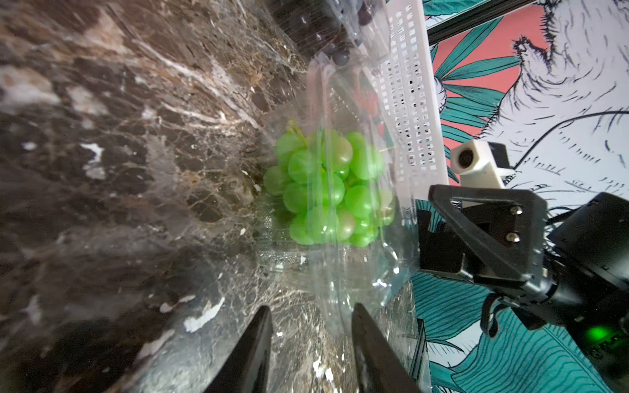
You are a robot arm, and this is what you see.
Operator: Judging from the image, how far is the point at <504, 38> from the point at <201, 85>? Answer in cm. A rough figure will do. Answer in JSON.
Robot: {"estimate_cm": 74}
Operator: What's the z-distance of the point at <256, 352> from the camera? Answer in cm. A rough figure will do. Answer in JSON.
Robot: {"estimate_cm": 7}
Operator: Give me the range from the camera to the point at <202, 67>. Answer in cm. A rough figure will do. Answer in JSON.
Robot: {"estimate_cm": 12}
